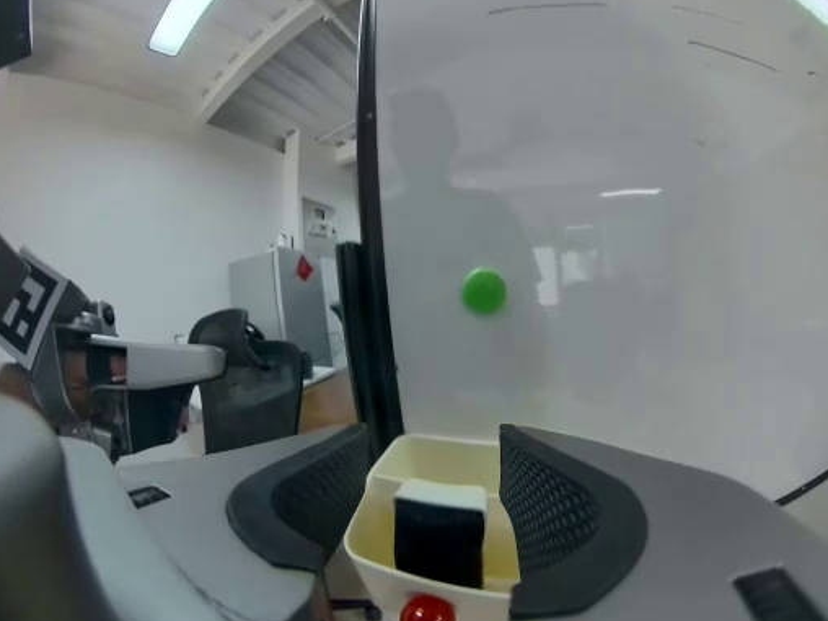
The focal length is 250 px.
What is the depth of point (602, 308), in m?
0.17
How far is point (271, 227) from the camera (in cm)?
241.3
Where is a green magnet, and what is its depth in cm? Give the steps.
Pixel: (481, 289)
Edges: (484, 268), (484, 313)
Apparent span = 313 − 268 = 45 px
Real span ≈ 3.7 cm
Distance = focal length × real span ÷ apparent span = 250 × 3.7 ÷ 45 = 20.6 cm
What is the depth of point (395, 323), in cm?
22.3
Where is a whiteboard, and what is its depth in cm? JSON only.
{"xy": [616, 118], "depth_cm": 15.1}
